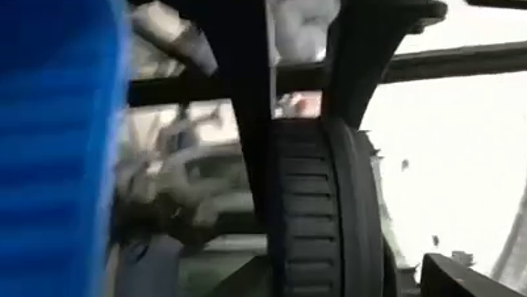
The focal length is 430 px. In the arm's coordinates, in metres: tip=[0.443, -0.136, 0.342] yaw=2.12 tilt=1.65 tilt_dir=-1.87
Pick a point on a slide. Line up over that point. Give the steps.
Slide: pixel (316, 225)
Where the gripper would land: (351, 277)
Gap right in the image: about -0.014 m
Gap up in the image: about 0.000 m
Image right, in the arm's axes = (cos(yaw), sin(yaw)) = (cos(2.12), sin(2.12)) = (-0.522, 0.853)
Image up, in the arm's axes = (-sin(yaw), cos(yaw)) = (-0.853, -0.522)
Move = gap right * image right + gap up * image up = -0.014 * (-0.522, 0.853) + 0.000 * (-0.853, -0.522) = (0.007, -0.012) m
New position = tip + move = (0.443, -0.136) + (0.007, -0.012) = (0.450, -0.148) m
Distance to move = sqrt(0.007^2 + (-0.012)^2) = 0.014 m
Lined up already (within 0.02 m)? 0.014 < 0.02, so yes
